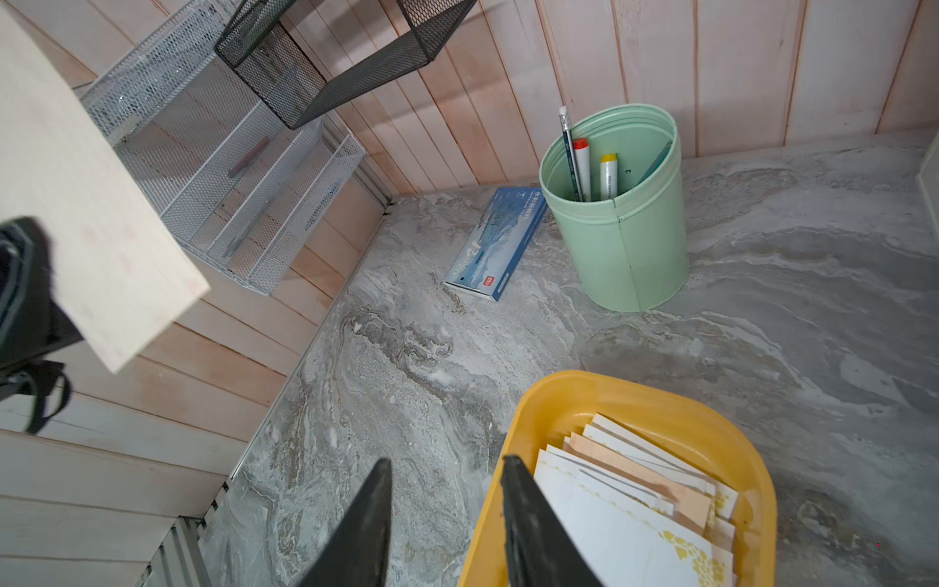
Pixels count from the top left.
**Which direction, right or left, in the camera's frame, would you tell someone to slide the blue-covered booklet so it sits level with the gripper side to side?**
left

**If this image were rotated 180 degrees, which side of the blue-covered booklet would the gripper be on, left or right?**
right

